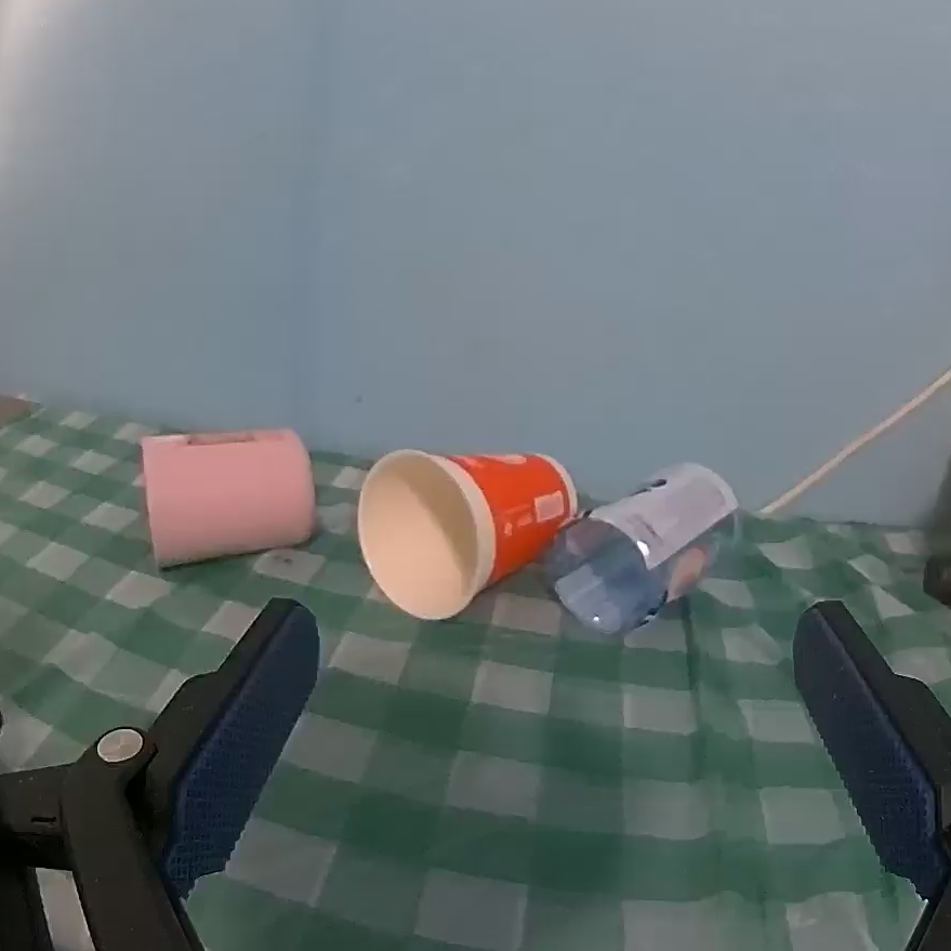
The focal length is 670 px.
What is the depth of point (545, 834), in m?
0.217
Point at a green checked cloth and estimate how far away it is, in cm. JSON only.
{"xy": [545, 875], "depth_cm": 19.9}
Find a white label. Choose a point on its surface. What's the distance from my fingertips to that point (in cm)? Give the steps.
Where the fingertips would meet: at (567, 617), depth ≈ 12.9 cm
White label: at (684, 499), depth ≈ 35.3 cm
Ahead = object depth - fingertip depth = 35.3 - 12.9 = 22.4 cm
Right of the fingertips ≈ 6.5 cm
Down from the fingertips ≈ -0.1 cm
Total distance = √(ahead² + right² + down²) = √(22.4² + 6.5² + (-0.1)²) = 23.3 cm
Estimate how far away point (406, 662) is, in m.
0.297
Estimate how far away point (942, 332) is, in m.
0.440
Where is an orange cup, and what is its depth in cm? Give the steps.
Location: (444, 524)
Edges: (464, 607), (469, 457)
Apparent span = √((469 - 464)² + (607 - 457)²) = 150 px
Actual span ≈ 7.6 cm
Distance = focal length · actual span / apparent span = 670 · 7.6 / 150 = 33.9 cm
